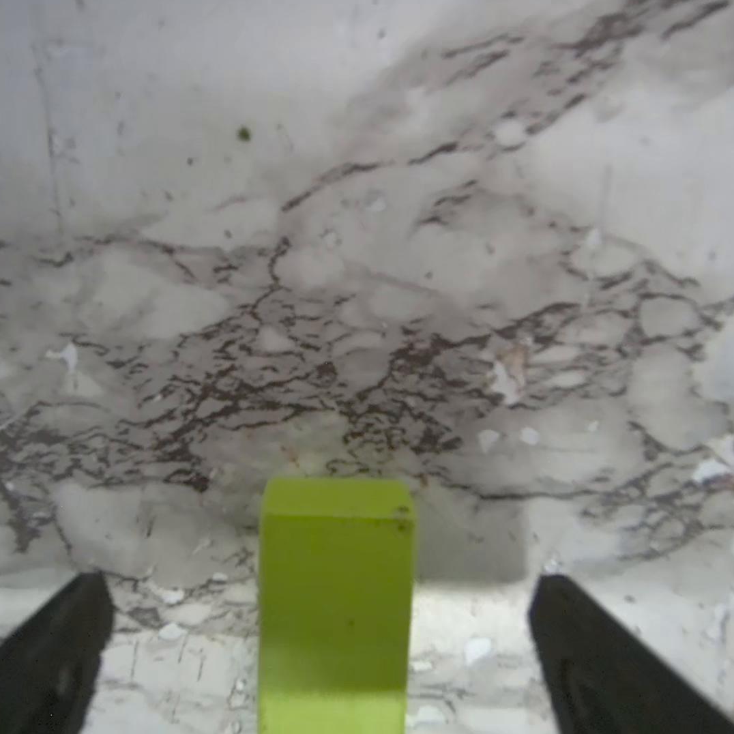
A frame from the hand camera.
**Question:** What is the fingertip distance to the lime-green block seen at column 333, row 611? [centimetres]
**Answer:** 0.8 cm

